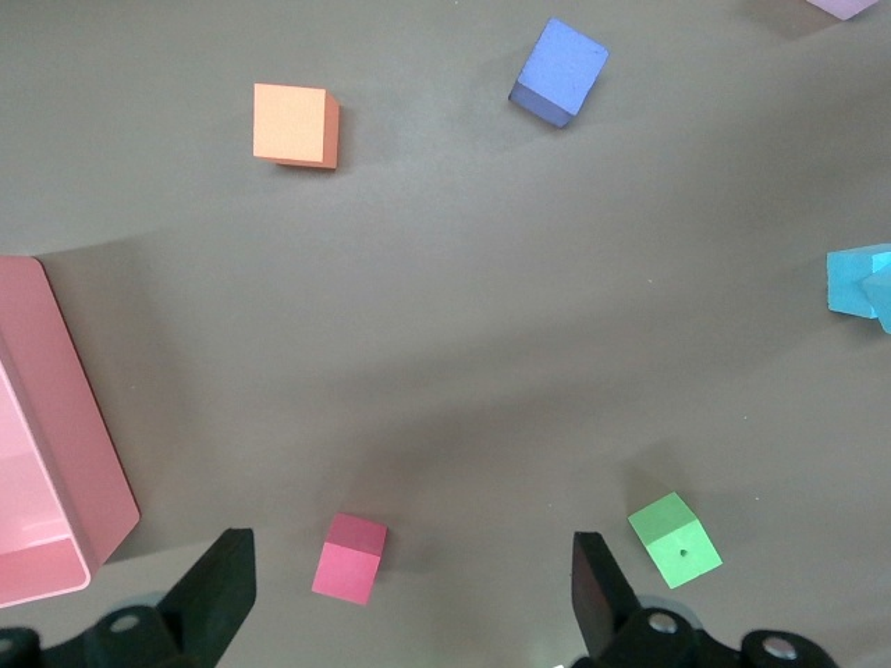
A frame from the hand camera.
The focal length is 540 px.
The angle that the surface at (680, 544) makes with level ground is 3 degrees.
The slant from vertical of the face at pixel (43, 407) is 5 degrees.
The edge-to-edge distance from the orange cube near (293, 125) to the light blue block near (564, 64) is 0.16 m.
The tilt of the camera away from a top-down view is 11 degrees.
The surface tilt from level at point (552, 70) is 1 degree.
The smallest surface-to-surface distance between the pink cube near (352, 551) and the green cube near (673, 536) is 0.27 m.
